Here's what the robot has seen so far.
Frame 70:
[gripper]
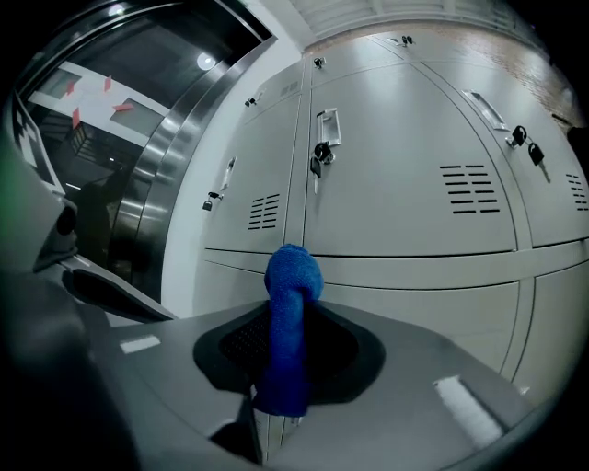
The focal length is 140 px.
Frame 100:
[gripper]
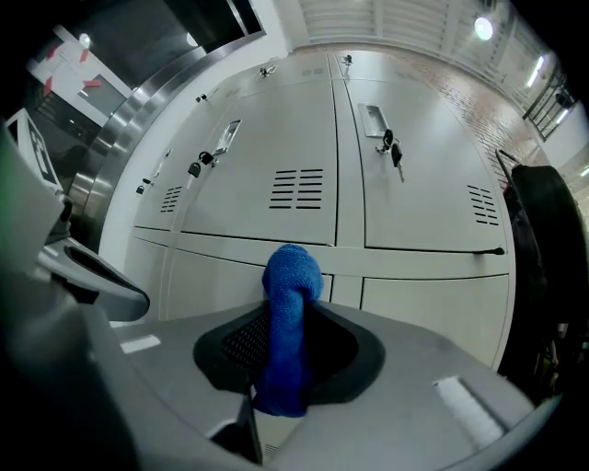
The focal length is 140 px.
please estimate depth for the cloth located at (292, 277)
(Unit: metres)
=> 0.086 m.
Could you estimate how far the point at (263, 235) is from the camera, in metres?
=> Looks like 0.168 m.
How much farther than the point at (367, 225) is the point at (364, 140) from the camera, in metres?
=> 0.028 m behind.
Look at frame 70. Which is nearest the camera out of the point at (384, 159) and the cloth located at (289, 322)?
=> The cloth located at (289, 322) sits closer.
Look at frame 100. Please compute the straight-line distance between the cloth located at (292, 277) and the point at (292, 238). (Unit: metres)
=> 0.076 m or so.
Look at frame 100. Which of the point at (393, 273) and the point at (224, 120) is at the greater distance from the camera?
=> The point at (224, 120) is further away.
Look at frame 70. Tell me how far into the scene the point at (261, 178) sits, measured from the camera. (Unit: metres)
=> Close to 0.264 m.
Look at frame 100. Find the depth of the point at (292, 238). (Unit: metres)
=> Depth: 0.159 m.
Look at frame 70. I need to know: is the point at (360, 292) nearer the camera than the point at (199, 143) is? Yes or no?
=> yes
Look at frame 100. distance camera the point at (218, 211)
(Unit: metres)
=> Roughly 0.197 m from the viewpoint.
